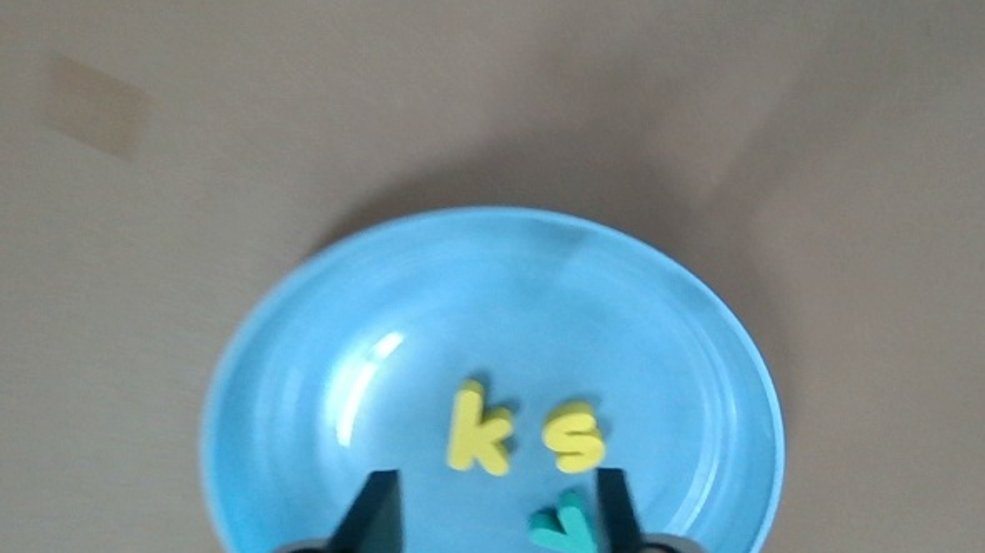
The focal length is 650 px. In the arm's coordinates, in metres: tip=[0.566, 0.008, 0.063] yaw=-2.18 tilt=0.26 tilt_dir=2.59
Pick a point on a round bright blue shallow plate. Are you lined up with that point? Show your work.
Round bright blue shallow plate: pixel (500, 402)
Where the gripper would land: (506, 368)
Error right in the image ≈ -0.002 m
Error up in the image ≈ -0.013 m
Image right, in the arm's axes = (cos(yaw), sin(yaw)) = (cos(-2.18), sin(-2.18)) = (-0.572, -0.820)
Image up, in the arm's axes = (-sin(yaw), cos(yaw)) = (0.820, -0.572)
Move = error right * image right + error up * image up = -0.002 * (-0.572, -0.820) + (-0.013) * (0.820, -0.572) = (-0.010, 0.009) m
Goal = tip + move = (0.566, 0.008) + (-0.010, 0.009) = (0.556, 0.017) m
Distance to move = sqrt((-0.010)^2 + 0.009^2) = 0.013 m
Lined up (within 0.02 m)? 0.013 < 0.02, so yes
